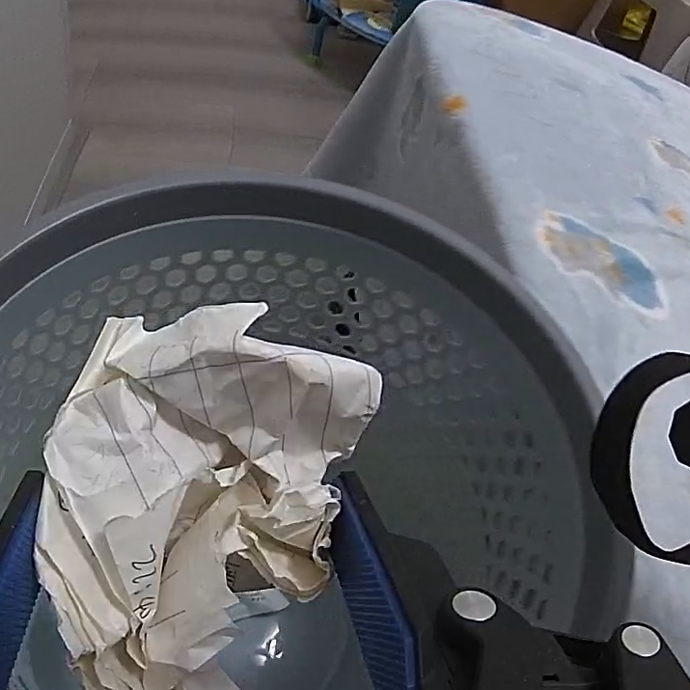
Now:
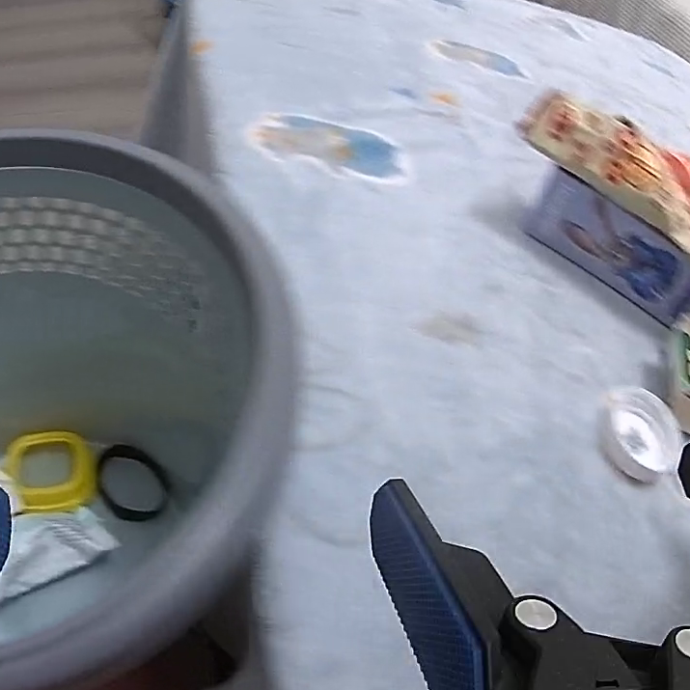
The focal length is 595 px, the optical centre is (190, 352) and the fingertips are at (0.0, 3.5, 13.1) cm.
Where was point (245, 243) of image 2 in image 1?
[581, 380]
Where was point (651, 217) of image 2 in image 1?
out of view
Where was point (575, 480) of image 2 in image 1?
out of view
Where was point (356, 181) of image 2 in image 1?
[630, 310]
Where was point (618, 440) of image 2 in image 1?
out of view
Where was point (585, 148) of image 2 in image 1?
out of view
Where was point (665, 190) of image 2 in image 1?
out of view
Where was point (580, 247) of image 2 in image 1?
out of view
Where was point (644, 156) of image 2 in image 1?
out of view
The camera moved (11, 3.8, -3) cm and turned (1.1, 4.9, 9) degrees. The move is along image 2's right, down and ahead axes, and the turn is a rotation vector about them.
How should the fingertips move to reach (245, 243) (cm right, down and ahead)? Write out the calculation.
Same point in image 1: (581, 380)
Lens distortion: too large to triangulate
Depth by eye ≈ 22.6 cm
Right of the camera = (x - centre x) · depth / focal length = (245 - 190) · 22.6 / 595 = 2.1 cm
Down from the camera = (y - centre y) · depth / focal length = (243 - 352) · 22.6 / 595 = -4.1 cm
From the fingertips = (right, down, depth) - fingertips = (2.1, -4.1, 22.6) - (0.0, 3.5, 13.1) = (2.1, -7.6, 9.5) cm
Is that point where the fingertips would close? no
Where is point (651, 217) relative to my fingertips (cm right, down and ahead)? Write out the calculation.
Same point in image 1: out of view, so can't triangulate
Depth by eye ≈ 20.8 cm
Right of the camera ≈ 21.3 cm
Down from the camera ≈ -6.2 cm
From the fingertips = (right, down, depth) - fingertips = (21.3, -6.2, 20.8) - (0.0, 3.5, 13.1) = (21.3, -9.7, 7.7) cm
Is that point where the fingertips would close? no
